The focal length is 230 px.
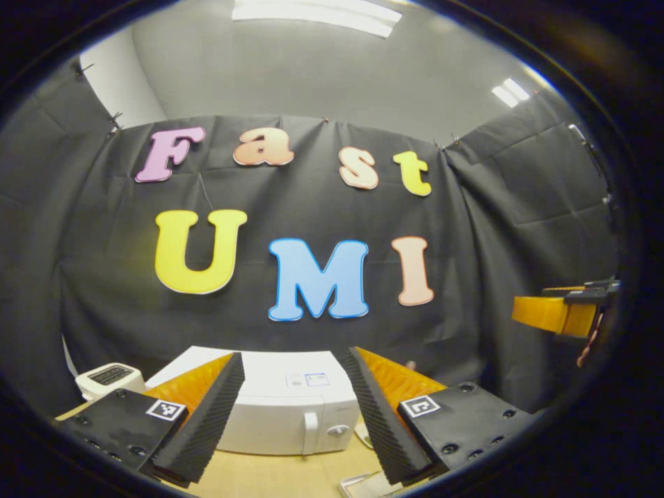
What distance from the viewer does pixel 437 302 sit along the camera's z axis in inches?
33.40

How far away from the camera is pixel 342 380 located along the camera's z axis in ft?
1.266

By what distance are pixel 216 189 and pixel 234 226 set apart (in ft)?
0.671

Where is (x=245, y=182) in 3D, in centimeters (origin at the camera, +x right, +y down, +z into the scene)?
(-32.4, -29.6, 77.6)

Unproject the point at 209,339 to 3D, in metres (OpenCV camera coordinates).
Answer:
(-0.381, 0.337, 0.575)

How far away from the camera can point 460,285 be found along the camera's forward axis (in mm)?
870

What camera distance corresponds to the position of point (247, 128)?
862 millimetres

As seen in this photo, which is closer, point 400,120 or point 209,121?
point 209,121

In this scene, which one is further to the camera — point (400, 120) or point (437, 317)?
point (400, 120)

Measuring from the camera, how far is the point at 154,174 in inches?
26.31

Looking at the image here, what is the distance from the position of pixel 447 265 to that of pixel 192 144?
1.317 metres

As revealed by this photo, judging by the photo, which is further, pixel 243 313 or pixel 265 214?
pixel 265 214

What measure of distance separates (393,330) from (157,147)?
54.53 inches

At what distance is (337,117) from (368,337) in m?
2.402

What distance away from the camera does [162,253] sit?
0.594m

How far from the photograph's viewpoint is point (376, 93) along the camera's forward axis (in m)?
1.714

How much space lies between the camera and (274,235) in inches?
29.43
